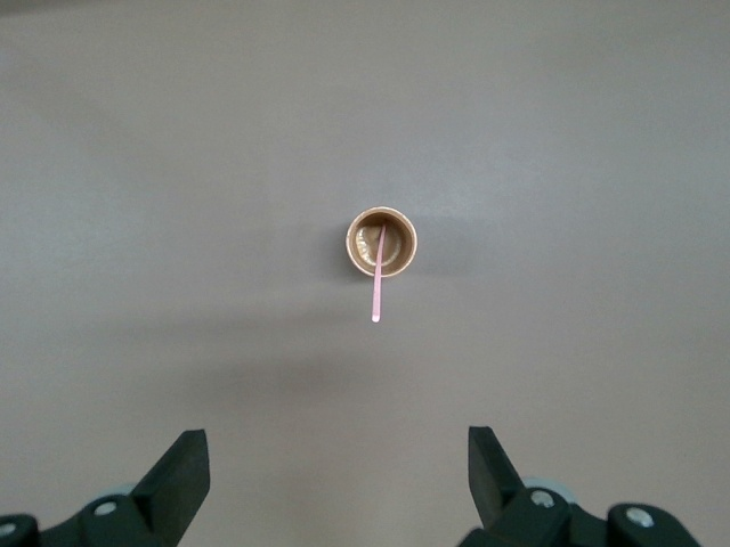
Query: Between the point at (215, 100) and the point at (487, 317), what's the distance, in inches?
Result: 19.7
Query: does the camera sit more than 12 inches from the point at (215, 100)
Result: yes
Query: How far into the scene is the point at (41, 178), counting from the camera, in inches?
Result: 24.9
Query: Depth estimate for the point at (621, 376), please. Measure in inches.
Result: 25.4
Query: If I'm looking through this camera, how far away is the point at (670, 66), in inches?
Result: 24.3
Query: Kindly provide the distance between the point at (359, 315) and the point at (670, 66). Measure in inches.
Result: 22.2
